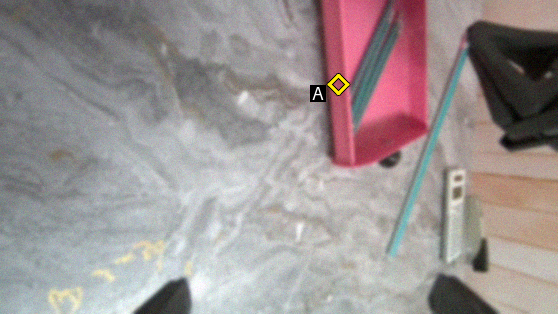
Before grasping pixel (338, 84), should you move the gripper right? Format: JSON {"result": true}
